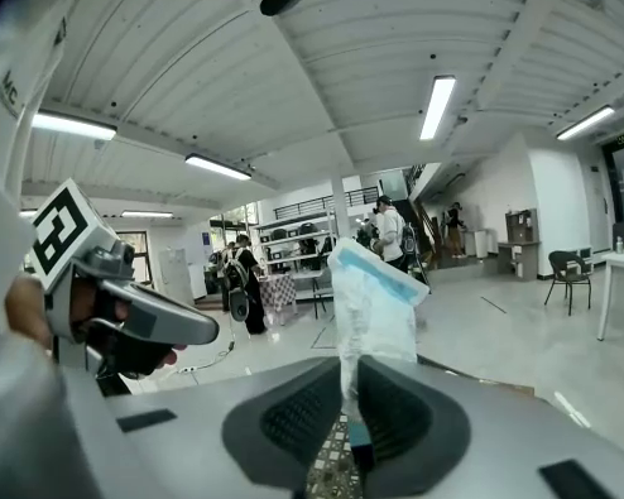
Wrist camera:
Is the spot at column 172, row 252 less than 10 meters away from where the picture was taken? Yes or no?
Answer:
yes
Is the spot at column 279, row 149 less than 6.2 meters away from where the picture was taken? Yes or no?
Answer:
yes
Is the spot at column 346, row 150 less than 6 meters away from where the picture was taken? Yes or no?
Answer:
yes
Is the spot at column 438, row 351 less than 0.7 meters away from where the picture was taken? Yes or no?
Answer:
no
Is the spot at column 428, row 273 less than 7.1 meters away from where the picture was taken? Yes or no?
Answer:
yes
